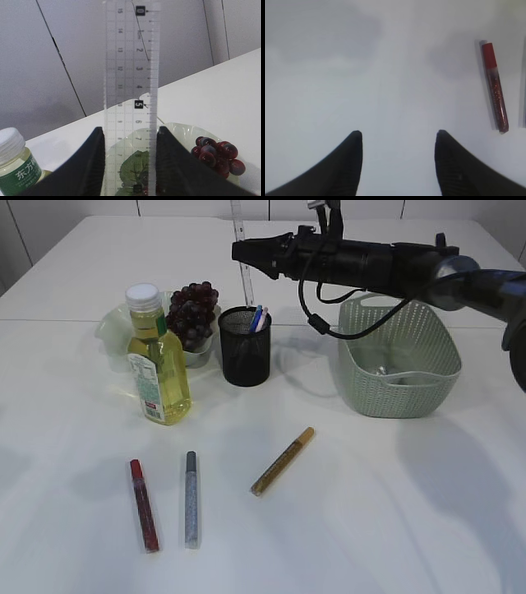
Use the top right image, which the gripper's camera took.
> the red glue pen at (494, 88) less than 10 cm from the end effector fingertips
Reply YES or NO.
NO.
